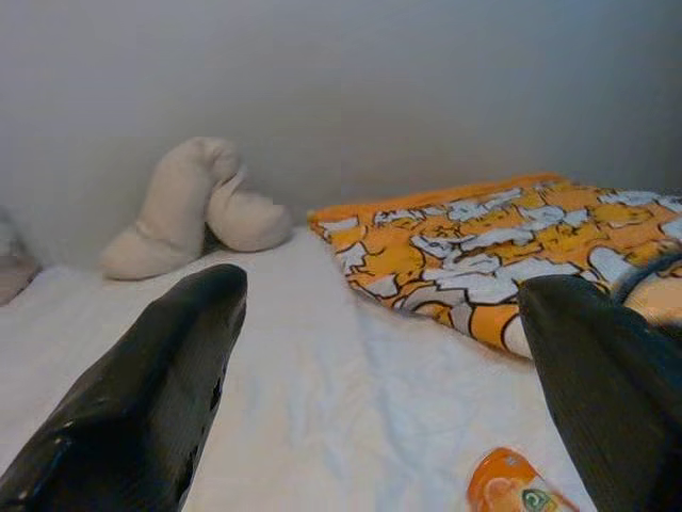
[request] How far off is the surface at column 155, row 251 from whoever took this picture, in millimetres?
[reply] It's 997 millimetres away.
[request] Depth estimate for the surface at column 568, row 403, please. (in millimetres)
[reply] I'd say 81 millimetres.
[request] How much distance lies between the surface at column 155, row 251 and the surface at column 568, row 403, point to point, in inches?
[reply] approx 40.8 inches
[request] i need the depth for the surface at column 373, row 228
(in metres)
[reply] Somewhere near 1.021 metres.
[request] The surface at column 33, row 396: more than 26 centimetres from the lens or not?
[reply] yes
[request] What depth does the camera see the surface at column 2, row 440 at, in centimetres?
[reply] Looks like 50.4 centimetres.
